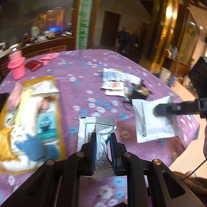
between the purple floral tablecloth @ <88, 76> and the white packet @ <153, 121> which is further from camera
the purple floral tablecloth
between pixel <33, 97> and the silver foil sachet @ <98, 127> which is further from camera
pixel <33, 97>
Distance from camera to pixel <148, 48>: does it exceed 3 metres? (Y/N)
N
